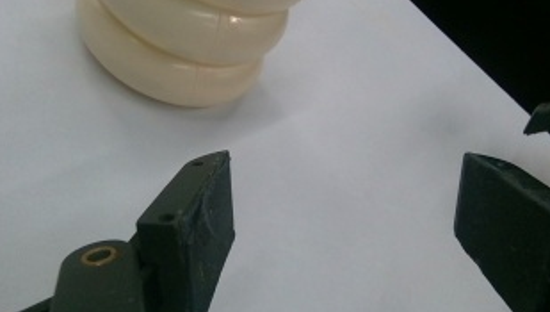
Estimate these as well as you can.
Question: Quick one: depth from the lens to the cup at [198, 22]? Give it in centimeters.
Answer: 17.5

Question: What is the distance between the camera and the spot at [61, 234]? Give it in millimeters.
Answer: 157

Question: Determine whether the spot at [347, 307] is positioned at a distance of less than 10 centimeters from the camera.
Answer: no

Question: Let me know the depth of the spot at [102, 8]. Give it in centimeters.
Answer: 19.5

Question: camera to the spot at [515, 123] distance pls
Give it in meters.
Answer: 0.433

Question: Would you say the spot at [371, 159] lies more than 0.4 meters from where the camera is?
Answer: no

